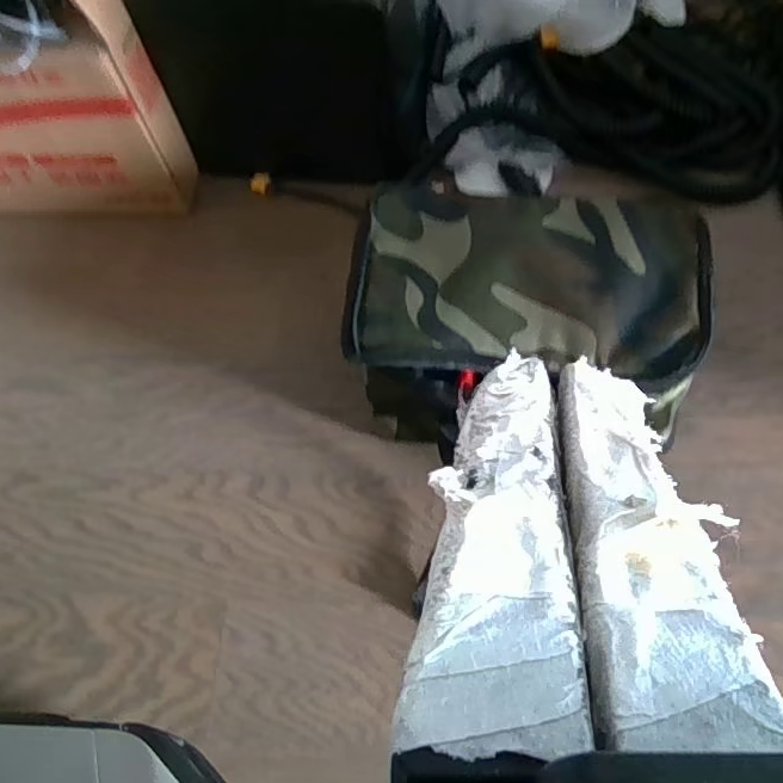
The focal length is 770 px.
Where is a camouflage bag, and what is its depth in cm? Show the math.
Position in the image: (555, 278)
Edges: (345, 316), (708, 340)
Apparent size = √((708 − 345)² + (340 − 316)²) = 364 px
Real size ≈ 30.4 cm
Distance from the camera = focal length × real size ÷ apparent size = 770 × 30.4 ÷ 364 = 64.3 cm
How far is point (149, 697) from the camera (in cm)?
69.0
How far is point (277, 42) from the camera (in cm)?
74.8
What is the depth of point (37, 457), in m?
0.79
